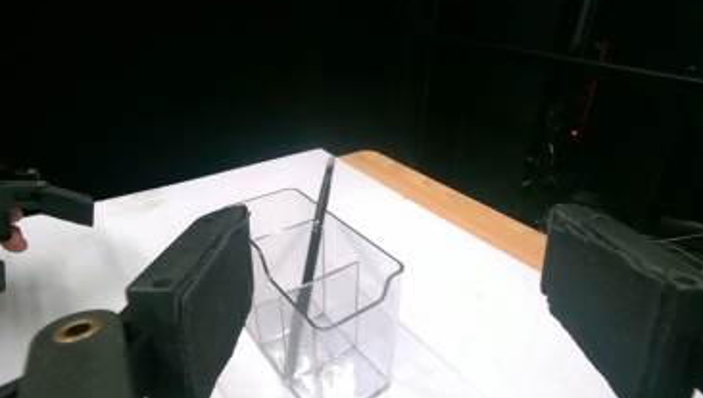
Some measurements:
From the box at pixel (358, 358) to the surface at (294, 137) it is 966mm.
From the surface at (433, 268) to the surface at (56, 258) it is 363mm.
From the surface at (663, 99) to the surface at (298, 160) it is 1295mm.
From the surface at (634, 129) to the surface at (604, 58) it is 418mm.
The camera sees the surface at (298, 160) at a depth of 628mm.
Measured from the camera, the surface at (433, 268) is 404mm away.
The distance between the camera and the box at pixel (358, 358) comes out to 246mm.
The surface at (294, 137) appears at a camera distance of 1161mm.
